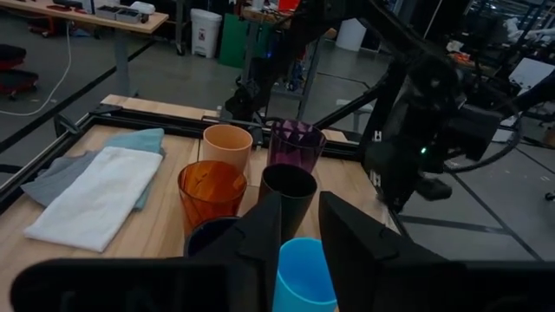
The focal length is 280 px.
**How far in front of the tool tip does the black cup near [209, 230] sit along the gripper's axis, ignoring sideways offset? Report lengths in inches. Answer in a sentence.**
Along the gripper's pointing direction, the black cup near [209, 230] lies ahead of the fingertips by 8in.

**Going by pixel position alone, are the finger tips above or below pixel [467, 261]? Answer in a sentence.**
The finger tips appear above pixel [467, 261] in the camera image.

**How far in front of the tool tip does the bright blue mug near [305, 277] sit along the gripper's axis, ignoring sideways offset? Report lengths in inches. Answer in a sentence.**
Along the gripper's pointing direction, the bright blue mug near [305, 277] lies ahead of the fingertips by 8in.

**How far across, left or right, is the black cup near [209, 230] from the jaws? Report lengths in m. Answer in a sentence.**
The left/right gap between the gripper fingers and the black cup near [209, 230] measures 0.10m to the left.

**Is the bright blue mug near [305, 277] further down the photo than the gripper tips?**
Yes.

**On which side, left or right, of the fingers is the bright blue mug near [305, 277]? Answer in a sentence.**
Horizontally, the bright blue mug near [305, 277] is offset from the gripper to the right.

